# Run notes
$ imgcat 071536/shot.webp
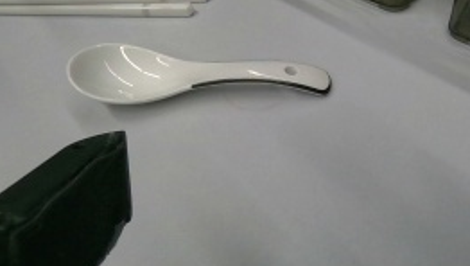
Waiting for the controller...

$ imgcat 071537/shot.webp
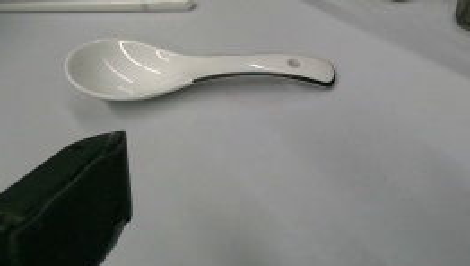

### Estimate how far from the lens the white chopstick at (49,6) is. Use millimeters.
294 mm

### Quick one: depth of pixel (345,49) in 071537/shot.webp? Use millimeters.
196 mm

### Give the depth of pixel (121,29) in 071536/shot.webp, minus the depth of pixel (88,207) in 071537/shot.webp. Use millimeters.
194 mm

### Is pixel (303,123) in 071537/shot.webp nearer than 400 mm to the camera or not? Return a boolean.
true

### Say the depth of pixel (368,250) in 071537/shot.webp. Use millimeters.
132 mm

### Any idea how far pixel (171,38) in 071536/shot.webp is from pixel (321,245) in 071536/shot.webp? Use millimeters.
161 mm

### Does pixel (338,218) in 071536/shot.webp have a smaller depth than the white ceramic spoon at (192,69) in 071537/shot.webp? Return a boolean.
true

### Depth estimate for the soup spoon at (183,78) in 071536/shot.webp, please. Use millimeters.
210 mm

